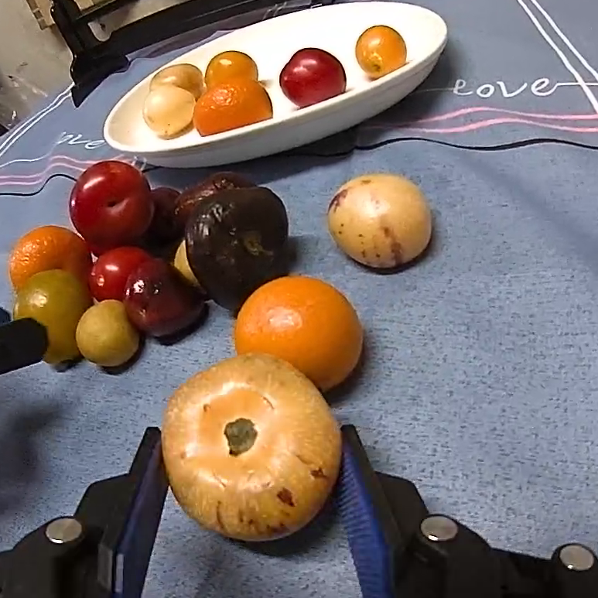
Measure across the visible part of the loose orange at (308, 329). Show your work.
Physical size ~ 3.8 cm
Opposite edges: (245, 301), (362, 354)
Apparent size = sqrt((362 - 245)**2 + (354 - 301)**2) = 128 px
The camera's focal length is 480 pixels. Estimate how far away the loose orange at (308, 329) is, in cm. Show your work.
Distance = focal length * physical size / apparent size = 480 * 3.8 / 128 = 14.2 cm
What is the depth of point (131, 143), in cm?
30.8
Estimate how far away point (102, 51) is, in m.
0.580
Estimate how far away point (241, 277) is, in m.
0.172
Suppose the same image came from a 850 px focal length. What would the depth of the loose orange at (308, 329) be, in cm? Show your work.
Distance = focal length * physical size / apparent size = 850 * 3.8 / 128 = 25.2 cm
